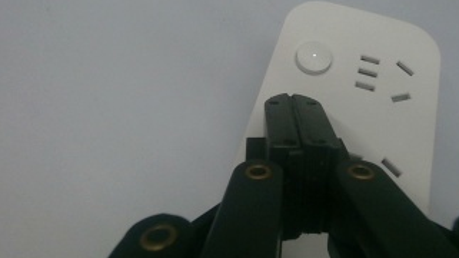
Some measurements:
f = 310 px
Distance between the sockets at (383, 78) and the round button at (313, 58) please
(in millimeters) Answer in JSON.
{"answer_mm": 29}
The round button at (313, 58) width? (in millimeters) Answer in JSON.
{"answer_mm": 15}
